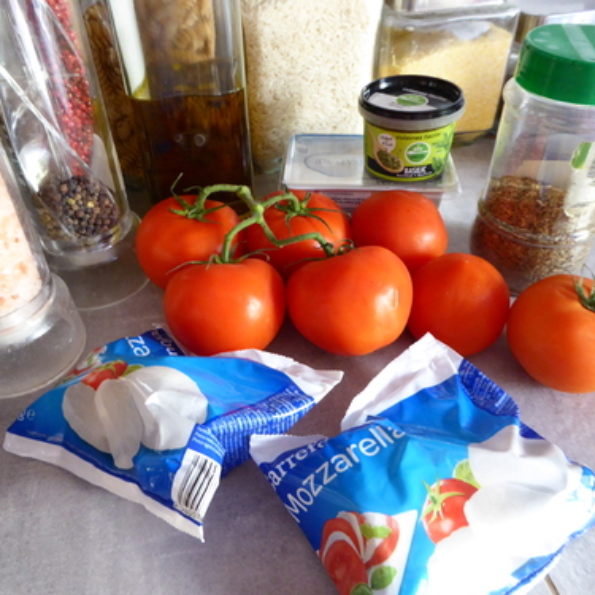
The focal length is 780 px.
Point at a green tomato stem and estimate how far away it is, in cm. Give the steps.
Location: (259, 219)
Edge pixels: (197, 199), (332, 245)
Apparent size = √((332 - 197)² + (245 - 199)²) = 143 px
Actual size ≈ 7.4 cm
Distance = focal length · actual size / apparent size = 780 · 7.4 / 143 = 40.4 cm
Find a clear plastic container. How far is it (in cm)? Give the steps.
Location: (351, 173)
Edge pixels: (286, 161), (460, 191)
Apparent size = √((460 - 286)² + (191 - 161)²) = 177 px
Actual size ≈ 11.0 cm
Distance = focal length · actual size / apparent size = 780 · 11.0 / 177 = 48.5 cm
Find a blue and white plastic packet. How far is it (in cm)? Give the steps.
Location: (164, 419)
Edge pixels: (5, 445), (338, 381)
Apparent size = √((338 - 5)² + (445 - 381)²) = 339 px
Actual size ≈ 15.5 cm
Distance = focal length · actual size / apparent size = 780 · 15.5 / 339 = 35.7 cm
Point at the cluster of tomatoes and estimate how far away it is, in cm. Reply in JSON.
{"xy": [365, 286], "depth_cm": 38.2}
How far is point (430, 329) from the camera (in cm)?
40.5
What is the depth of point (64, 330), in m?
0.42
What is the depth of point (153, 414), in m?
0.34
